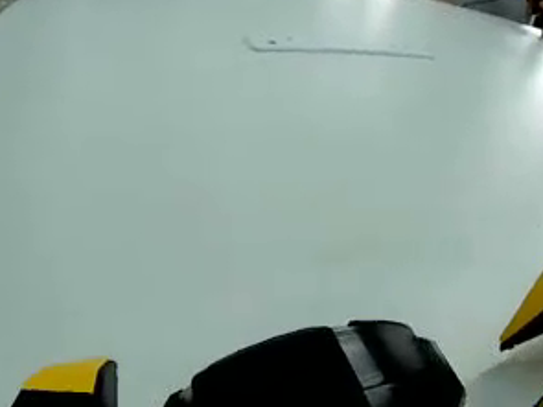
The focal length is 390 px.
farther object (point (x=499, y=105) | point (x=105, y=402)): point (x=499, y=105)
3D distance between point (x=105, y=402) and point (x=277, y=59) (millimetres): 443
point (x=271, y=93) observed depth (millimetres): 386
estimated depth of point (x=161, y=131) (millimetres): 312
point (x=277, y=59)/point (x=486, y=148) farther from lens: point (x=277, y=59)
